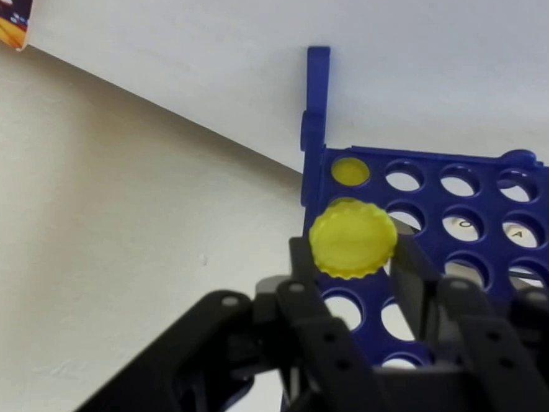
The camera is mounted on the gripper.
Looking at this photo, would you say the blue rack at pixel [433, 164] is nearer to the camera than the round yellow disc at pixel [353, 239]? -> no
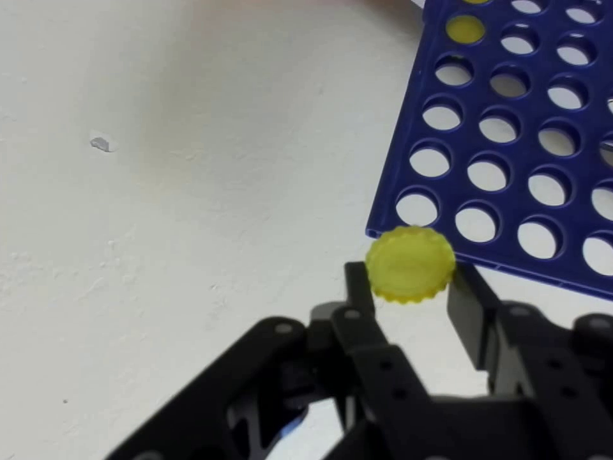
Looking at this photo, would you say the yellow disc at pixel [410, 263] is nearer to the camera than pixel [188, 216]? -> yes
